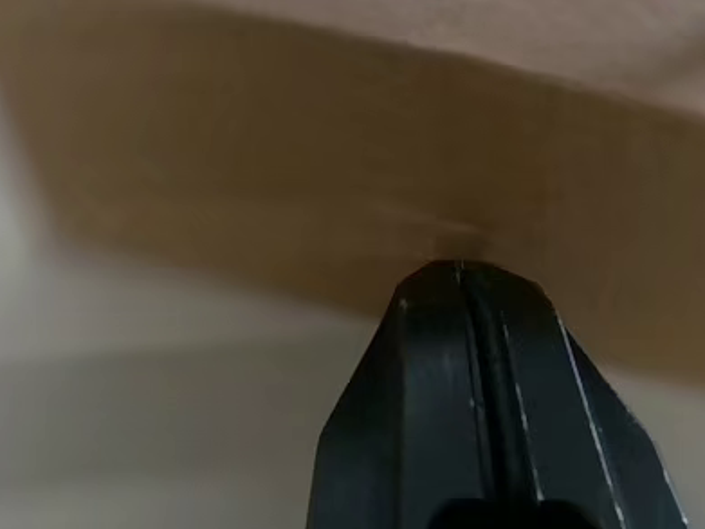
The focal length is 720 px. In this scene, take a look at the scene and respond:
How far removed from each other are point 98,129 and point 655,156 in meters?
0.068

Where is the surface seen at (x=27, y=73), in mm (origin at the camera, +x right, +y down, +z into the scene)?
(-39, -23, 88)

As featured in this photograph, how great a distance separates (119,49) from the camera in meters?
0.081

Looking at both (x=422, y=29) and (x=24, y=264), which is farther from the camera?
(x=24, y=264)

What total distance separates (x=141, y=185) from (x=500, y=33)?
5.2 cm

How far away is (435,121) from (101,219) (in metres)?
0.054

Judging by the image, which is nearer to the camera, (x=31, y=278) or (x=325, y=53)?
(x=325, y=53)

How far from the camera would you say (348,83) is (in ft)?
0.252

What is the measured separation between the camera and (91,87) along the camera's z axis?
0.282 feet

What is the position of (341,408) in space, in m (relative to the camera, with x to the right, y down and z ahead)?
(-0.001, 0.014, 0.069)

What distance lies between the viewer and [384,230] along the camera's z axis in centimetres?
9.3

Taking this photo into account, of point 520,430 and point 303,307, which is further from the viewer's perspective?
point 303,307

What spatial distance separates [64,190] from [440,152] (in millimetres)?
56

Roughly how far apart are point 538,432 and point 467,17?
0.149ft

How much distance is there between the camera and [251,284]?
105 mm

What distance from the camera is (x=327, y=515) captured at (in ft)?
0.198

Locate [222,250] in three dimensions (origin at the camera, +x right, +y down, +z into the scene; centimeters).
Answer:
(-1.8, -0.2, 10.3)

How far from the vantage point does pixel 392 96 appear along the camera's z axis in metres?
0.077

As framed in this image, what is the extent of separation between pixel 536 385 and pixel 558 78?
0.107ft

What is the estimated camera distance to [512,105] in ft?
0.253

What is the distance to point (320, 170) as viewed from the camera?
0.284ft
